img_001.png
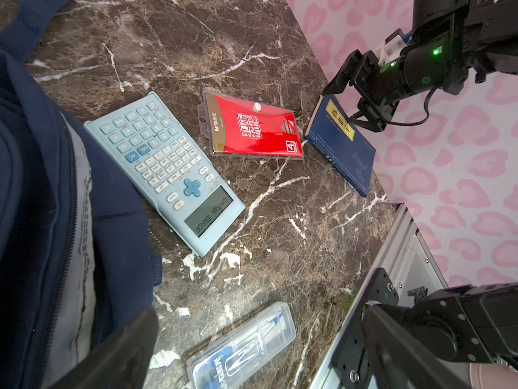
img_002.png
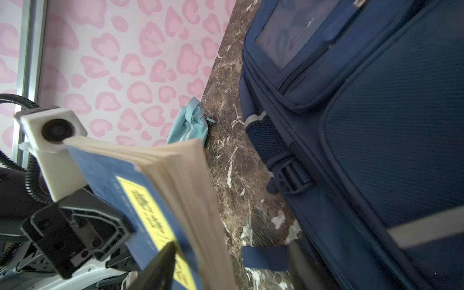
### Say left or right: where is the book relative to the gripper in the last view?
left

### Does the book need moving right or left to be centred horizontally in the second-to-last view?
left

